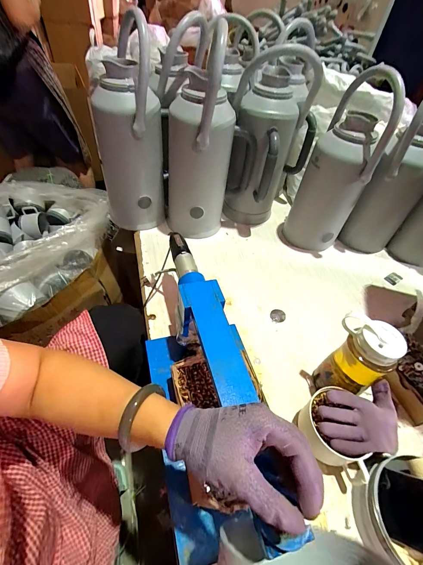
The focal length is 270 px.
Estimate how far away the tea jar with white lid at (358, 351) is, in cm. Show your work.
Edges: (359, 314), (316, 390)
True span ~ 15.6 cm
Apparent span = sqrt((359 - 316)**2 + (390 - 314)**2) = 87 px
Distance from the camera = focal length * true span / apparent span = 270 * 15.6 / 87 = 48.4 cm
